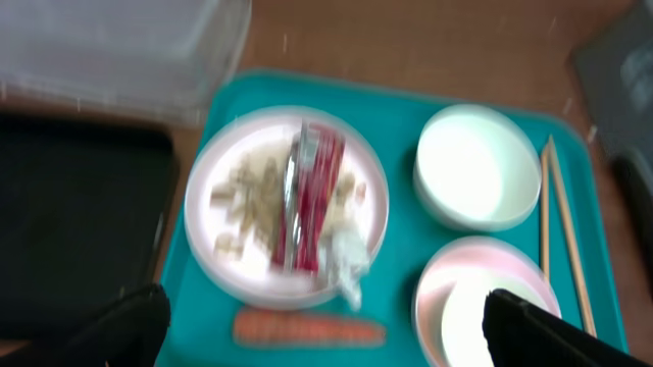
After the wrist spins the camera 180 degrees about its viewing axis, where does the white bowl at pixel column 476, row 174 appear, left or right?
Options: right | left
left
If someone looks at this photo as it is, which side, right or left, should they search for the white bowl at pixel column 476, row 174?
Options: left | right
right
